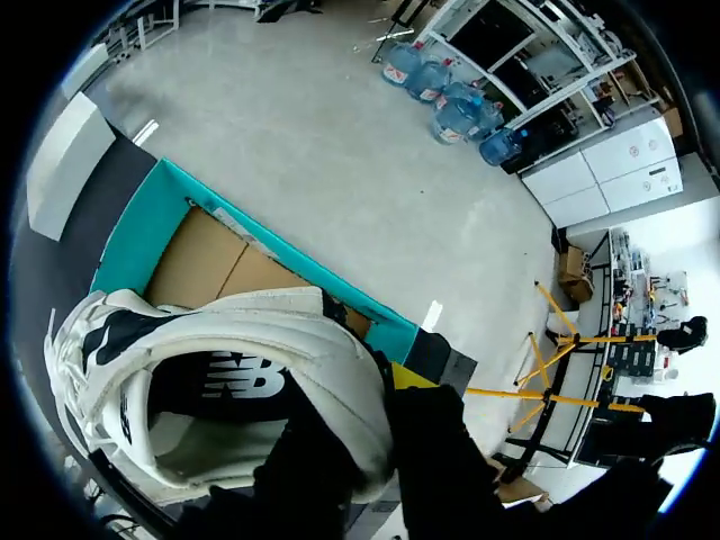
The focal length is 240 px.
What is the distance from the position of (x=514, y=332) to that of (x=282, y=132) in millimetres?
2208

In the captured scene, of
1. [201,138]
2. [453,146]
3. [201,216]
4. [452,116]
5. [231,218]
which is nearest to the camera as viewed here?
[231,218]

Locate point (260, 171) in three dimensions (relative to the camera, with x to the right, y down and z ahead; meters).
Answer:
(-0.632, -0.571, 1.078)

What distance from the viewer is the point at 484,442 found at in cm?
146.2

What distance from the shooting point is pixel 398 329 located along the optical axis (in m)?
0.32

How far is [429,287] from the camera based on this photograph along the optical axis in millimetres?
1381

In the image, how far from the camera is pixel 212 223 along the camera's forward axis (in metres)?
0.32

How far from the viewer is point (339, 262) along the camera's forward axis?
1.19 meters

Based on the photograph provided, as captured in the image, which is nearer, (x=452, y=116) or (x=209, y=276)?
(x=209, y=276)

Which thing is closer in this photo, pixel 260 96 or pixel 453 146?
pixel 260 96

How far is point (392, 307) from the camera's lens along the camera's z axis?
50.29 inches

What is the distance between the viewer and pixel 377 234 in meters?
1.29

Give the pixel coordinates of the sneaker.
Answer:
[226,384]

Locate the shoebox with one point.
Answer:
(136, 231)

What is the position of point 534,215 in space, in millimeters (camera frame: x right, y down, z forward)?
(1666, -650, 2036)

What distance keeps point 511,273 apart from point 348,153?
1528 millimetres

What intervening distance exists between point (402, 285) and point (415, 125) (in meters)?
1.25

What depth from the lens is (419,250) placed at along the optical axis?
54.54 inches

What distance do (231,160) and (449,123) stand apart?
149.7 centimetres
